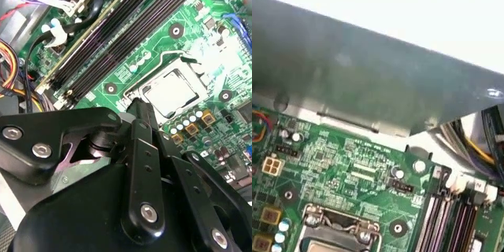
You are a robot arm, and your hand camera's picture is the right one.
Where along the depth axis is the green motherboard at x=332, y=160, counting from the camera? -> 21 centimetres.
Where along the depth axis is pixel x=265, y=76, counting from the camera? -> 15 centimetres.
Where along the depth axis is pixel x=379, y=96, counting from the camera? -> 13 centimetres.
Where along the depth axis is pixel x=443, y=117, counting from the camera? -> 13 centimetres.
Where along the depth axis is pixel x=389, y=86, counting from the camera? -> 11 centimetres.
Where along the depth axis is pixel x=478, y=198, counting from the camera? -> 19 centimetres.
